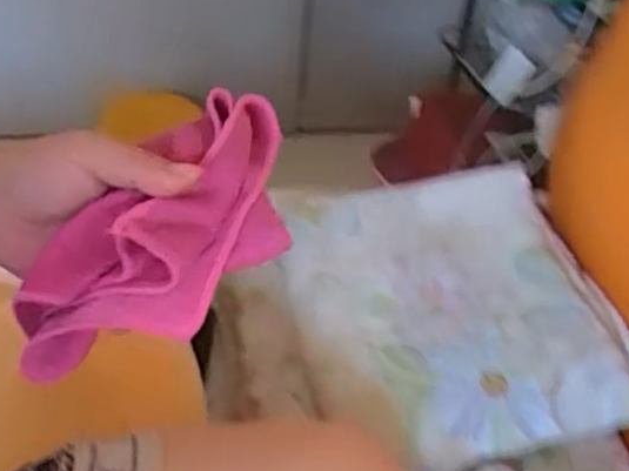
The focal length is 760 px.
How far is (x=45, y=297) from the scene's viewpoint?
34.3 centimetres

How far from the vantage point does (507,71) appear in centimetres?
119.7

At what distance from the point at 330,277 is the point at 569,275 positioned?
200mm

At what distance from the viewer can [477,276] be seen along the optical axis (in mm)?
658

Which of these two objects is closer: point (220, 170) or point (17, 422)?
point (220, 170)

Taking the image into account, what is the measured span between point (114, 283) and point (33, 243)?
0.064 meters

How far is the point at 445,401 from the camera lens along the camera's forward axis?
579 millimetres

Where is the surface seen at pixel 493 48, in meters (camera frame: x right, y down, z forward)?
(0.269, -0.283, 1.177)

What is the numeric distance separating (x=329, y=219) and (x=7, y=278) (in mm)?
331

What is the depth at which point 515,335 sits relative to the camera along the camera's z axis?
615 mm

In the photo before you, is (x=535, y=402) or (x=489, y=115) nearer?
(x=535, y=402)

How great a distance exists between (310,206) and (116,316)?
1.322 ft

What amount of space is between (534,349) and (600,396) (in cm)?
5.8

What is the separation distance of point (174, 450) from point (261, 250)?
174mm

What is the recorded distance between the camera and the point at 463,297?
0.648m

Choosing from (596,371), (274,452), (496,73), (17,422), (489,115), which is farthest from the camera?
(496,73)

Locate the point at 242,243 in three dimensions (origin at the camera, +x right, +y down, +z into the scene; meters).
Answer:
(-0.034, 0.004, 0.356)

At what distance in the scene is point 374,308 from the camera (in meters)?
0.657

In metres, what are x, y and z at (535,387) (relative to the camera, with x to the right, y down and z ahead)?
(0.164, 0.113, 0.578)

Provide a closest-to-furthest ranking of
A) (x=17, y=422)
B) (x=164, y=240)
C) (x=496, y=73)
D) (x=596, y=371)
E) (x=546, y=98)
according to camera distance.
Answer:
(x=164, y=240) < (x=596, y=371) < (x=17, y=422) < (x=546, y=98) < (x=496, y=73)

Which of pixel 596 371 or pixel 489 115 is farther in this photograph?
pixel 489 115

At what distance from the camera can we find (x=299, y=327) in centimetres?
67.7

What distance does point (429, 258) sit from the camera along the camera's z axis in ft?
2.210
